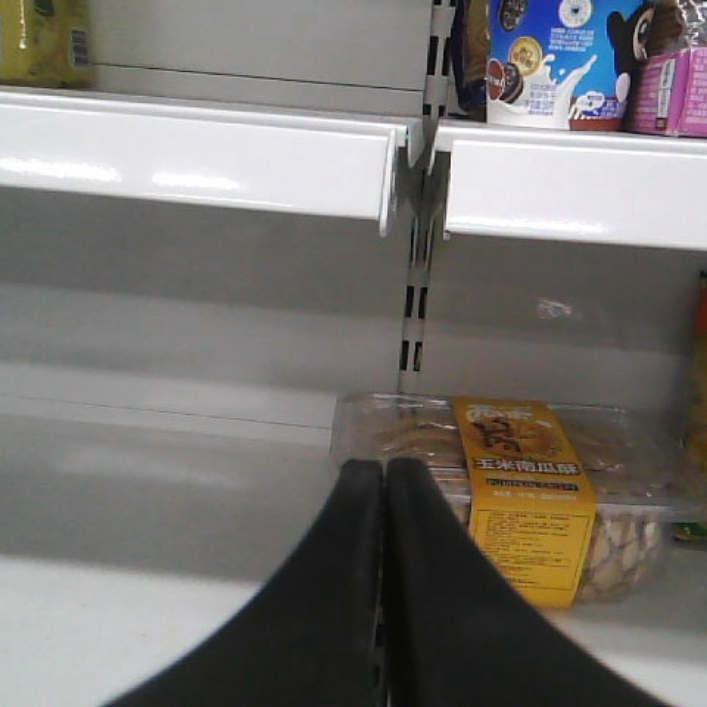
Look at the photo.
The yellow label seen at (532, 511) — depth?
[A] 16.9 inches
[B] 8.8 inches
[A]
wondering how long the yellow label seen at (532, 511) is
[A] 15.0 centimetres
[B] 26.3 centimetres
[A]
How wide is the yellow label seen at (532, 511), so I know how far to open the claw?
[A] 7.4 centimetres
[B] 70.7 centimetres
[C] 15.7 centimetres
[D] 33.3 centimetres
[A]
